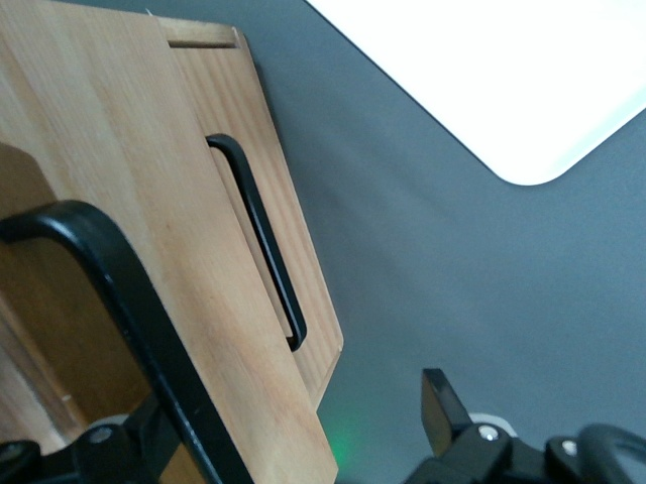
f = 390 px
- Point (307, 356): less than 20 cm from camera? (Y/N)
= N
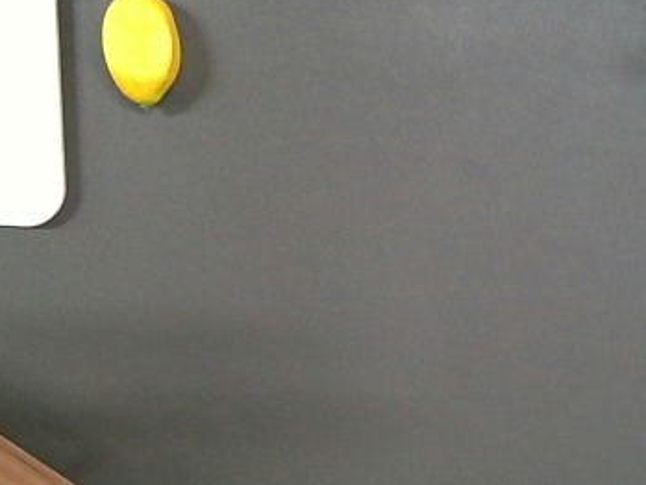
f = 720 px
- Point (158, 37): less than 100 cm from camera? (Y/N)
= Y
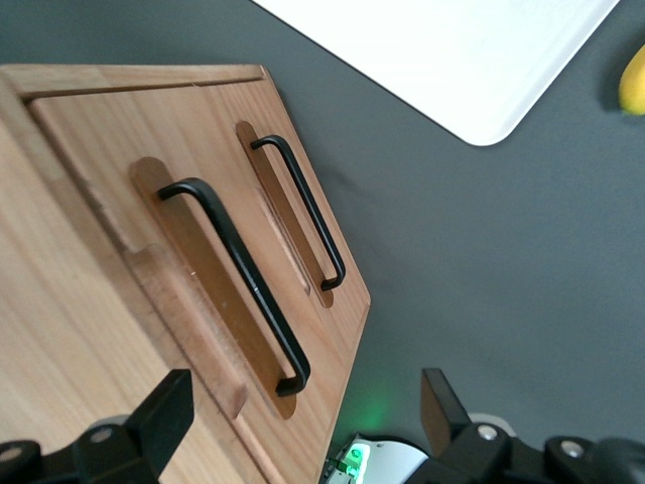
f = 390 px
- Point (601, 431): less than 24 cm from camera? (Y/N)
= N
